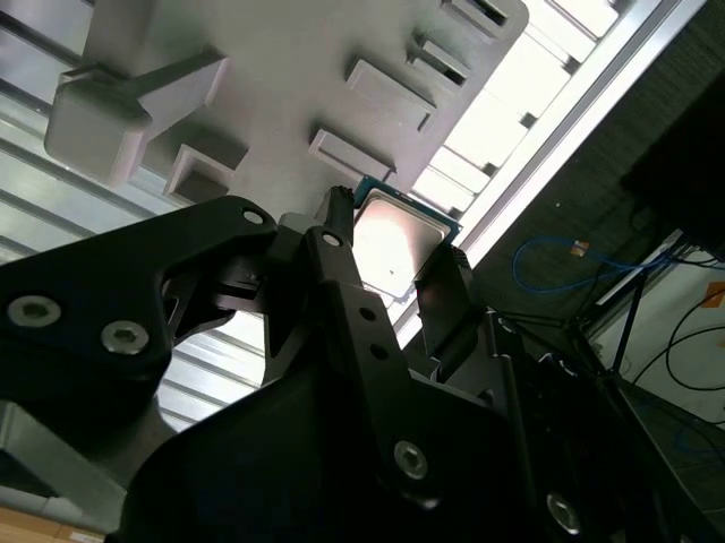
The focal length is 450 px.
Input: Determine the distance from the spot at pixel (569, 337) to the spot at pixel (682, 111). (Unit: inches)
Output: 26.6 inches
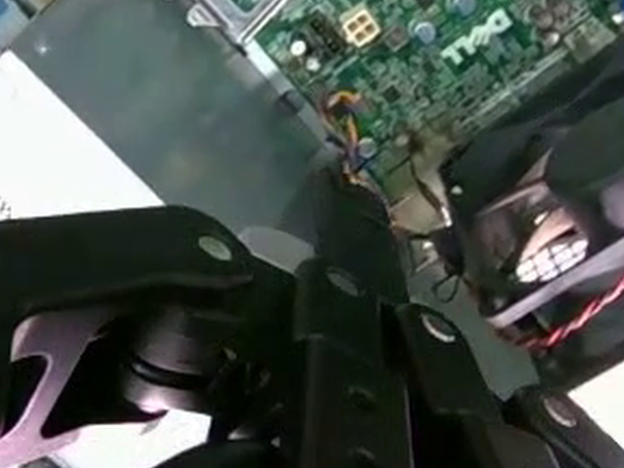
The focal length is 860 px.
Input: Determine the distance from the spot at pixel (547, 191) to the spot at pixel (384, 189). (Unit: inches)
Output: 4.2 inches
